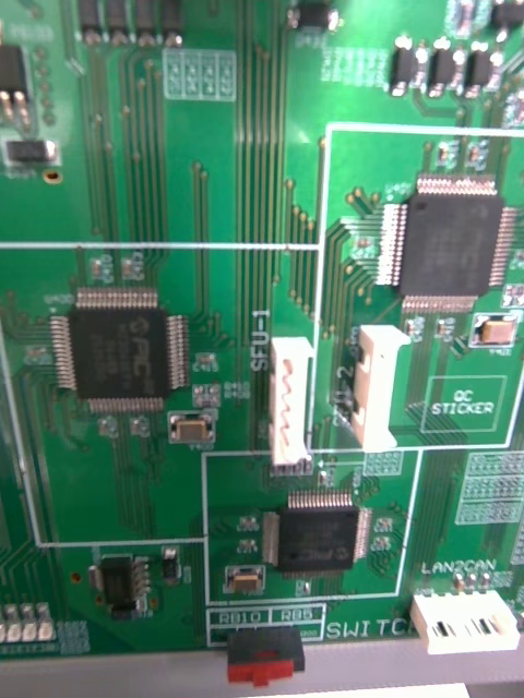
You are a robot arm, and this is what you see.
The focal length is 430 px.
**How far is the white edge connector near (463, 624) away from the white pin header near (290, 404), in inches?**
1.7 in or so.

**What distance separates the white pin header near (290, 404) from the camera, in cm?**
The camera is 4.5 cm from the white pin header near (290, 404).

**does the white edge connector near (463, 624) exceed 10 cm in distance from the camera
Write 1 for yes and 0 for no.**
0

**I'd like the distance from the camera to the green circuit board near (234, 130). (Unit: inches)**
Approximately 1.6 in.

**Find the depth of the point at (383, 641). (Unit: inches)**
2.5 in or so.

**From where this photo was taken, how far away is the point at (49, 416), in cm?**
About 4.7 cm.

